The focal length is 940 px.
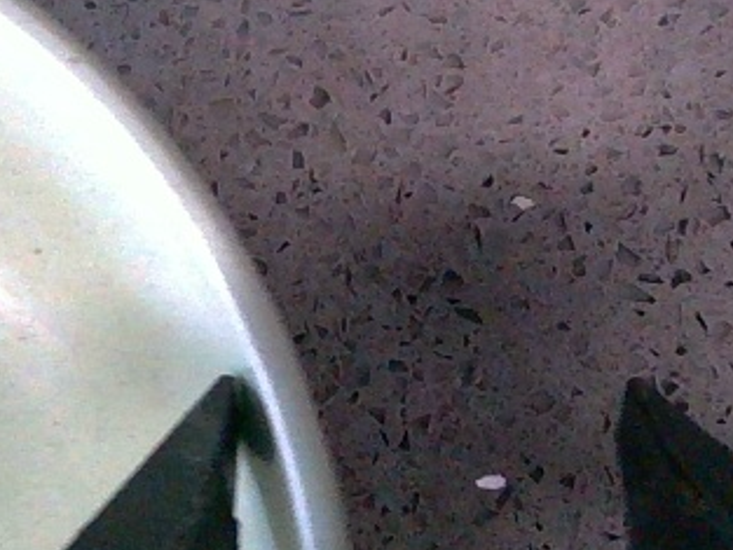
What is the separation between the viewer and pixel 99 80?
79 mm

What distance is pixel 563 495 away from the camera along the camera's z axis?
11.4cm

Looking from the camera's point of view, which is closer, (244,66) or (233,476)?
(233,476)

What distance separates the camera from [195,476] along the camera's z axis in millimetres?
83

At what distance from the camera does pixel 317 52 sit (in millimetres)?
119

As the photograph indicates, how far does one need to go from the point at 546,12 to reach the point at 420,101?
0.020 meters

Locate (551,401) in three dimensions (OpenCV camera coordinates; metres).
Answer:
(0.022, 0.015, 0.115)

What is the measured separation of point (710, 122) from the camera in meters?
0.114

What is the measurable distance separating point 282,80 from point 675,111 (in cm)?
4.9

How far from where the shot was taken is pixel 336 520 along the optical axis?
0.080 meters

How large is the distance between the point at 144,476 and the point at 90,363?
36mm

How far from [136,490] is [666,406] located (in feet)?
0.180

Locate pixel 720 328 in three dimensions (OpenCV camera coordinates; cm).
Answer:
(4.2, 0.6, 11.3)

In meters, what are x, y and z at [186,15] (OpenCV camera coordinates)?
(-0.024, -0.035, 0.121)

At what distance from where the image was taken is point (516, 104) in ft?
0.382

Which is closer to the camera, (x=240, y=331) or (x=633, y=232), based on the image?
(x=240, y=331)

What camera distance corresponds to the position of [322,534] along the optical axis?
79mm

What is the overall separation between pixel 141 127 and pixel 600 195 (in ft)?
0.198

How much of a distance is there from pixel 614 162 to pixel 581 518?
43 millimetres

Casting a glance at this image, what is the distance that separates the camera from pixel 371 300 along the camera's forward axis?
118 millimetres
